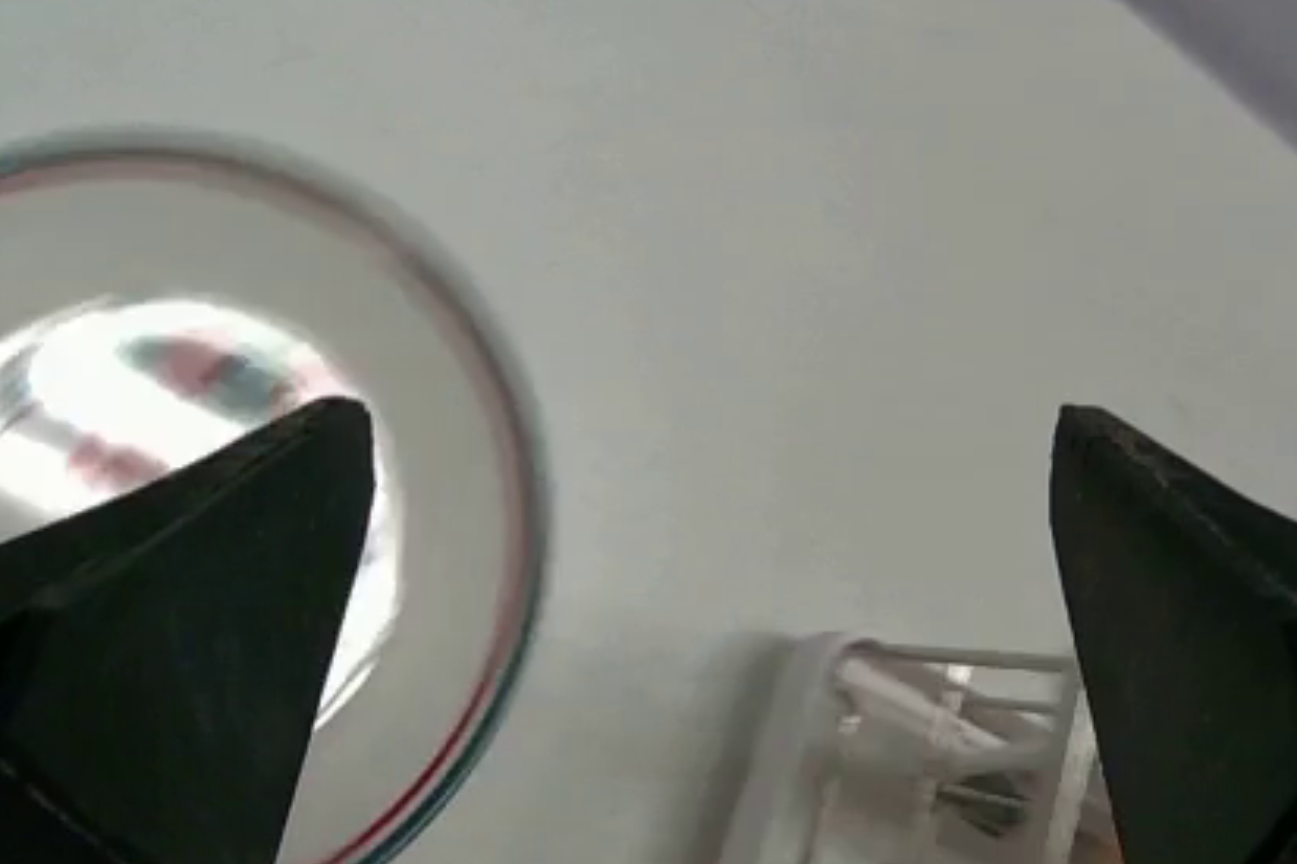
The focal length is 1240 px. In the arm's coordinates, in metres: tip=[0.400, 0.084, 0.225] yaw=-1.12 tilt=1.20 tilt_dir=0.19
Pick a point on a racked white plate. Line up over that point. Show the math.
Racked white plate: at (51, 325)
Where the gripper would land: (277, 511)
Gap right in the image ≈ -0.059 m
Gap up in the image ≈ 0.041 m
Image right, in the arm's axes = (cos(yaw), sin(yaw)) = (cos(-1.12), sin(-1.12)) = (0.436, -0.900)
Image up, in the arm's axes = (-sin(yaw), cos(yaw)) = (0.900, 0.436)
Move = gap right × image right + gap up × image up = -0.059 × (0.436, -0.900) + 0.041 × (0.900, 0.436) = (0.011, 0.071) m
Target = tip + move = (0.400, 0.084) + (0.011, 0.071) = (0.411, 0.155) m
Distance to move = √(0.011² + 0.071²) = 0.072 m
Lined up before moving (within 0.02 m)? 0.072 ≥ 0.02, so no
